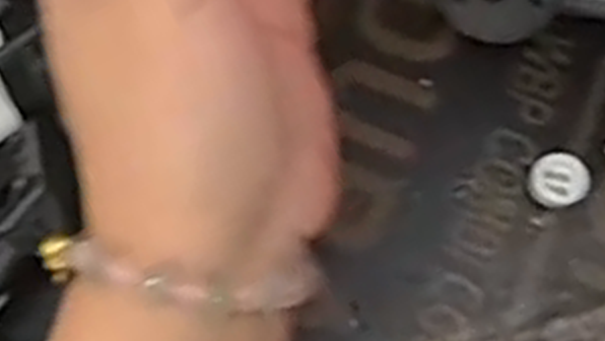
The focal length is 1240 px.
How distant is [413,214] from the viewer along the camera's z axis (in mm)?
418

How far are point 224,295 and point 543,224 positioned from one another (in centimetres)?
15.8

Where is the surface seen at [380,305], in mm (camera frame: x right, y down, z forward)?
(25, 44, 411)

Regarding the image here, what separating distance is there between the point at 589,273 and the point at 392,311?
0.220 feet

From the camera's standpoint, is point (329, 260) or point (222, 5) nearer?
point (222, 5)

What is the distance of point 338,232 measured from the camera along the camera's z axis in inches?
16.30

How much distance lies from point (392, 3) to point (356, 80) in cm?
3.1

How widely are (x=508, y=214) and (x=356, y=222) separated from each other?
0.051 meters

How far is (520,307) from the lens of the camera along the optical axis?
1.358 feet

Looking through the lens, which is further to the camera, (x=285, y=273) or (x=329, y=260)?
(x=329, y=260)

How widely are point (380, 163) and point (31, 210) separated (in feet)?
0.415

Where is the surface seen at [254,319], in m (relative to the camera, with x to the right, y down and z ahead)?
(-0.012, 0.037, 0.310)

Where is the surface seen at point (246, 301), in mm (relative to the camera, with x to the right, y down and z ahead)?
(-14, 32, 306)

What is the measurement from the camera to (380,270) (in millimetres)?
414

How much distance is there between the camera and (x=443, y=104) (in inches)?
16.89

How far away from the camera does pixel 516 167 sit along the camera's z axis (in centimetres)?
42.5

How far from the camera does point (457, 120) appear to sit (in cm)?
42.9

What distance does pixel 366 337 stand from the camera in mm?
408

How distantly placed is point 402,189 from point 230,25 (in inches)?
5.38

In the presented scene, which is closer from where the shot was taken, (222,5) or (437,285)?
(222,5)

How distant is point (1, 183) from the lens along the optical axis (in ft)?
1.181
